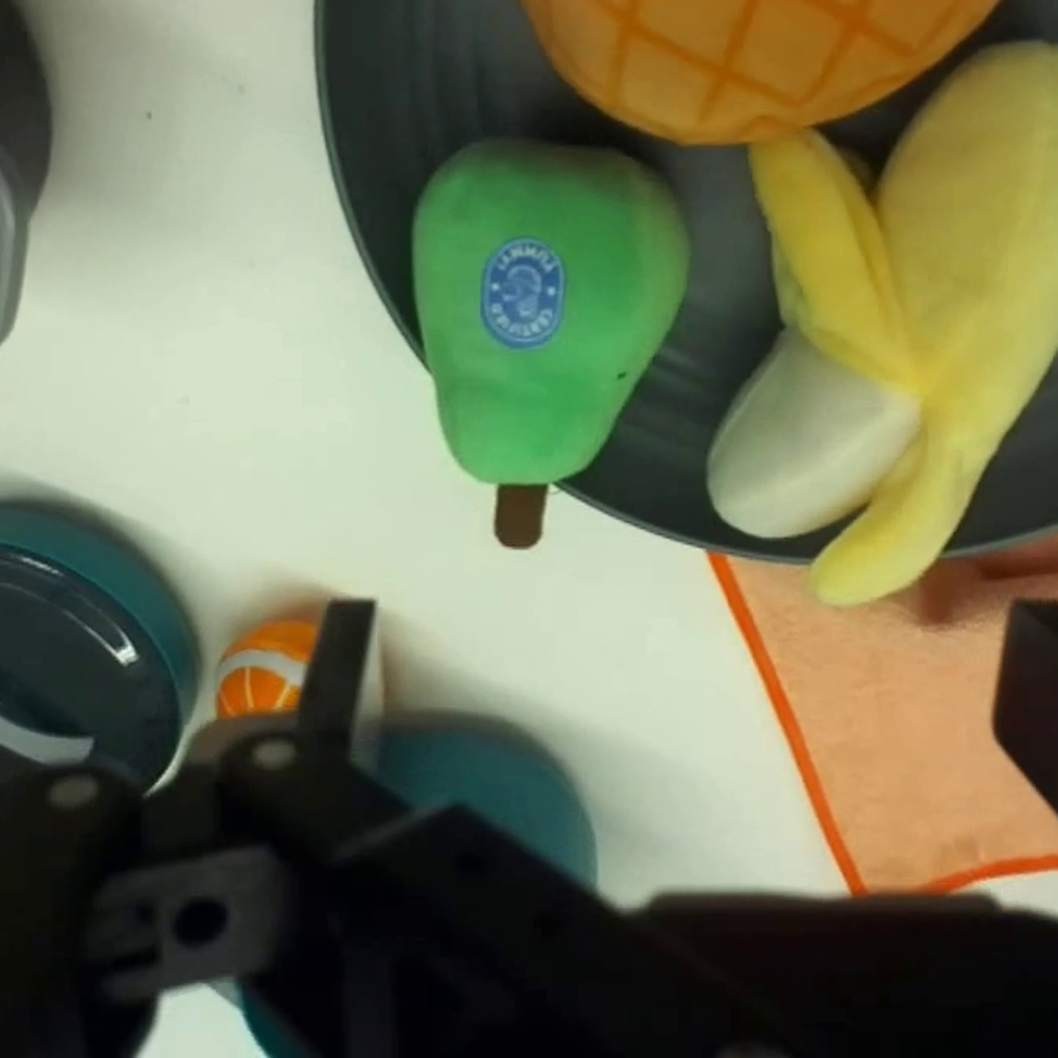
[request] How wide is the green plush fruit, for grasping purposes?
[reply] ~5.7 centimetres.
